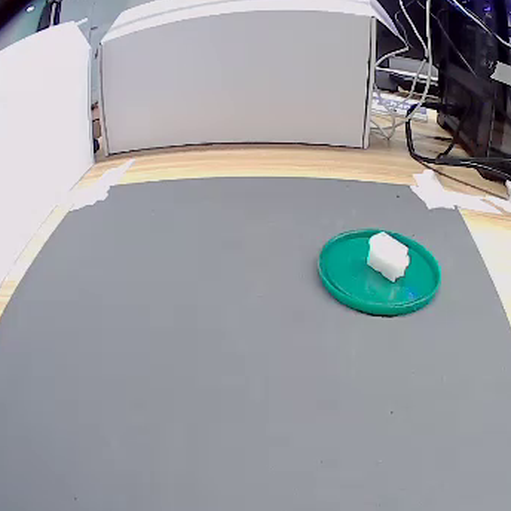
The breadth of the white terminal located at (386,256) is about 0.030 m.
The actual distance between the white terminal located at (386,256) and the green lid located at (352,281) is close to 0.029 m.
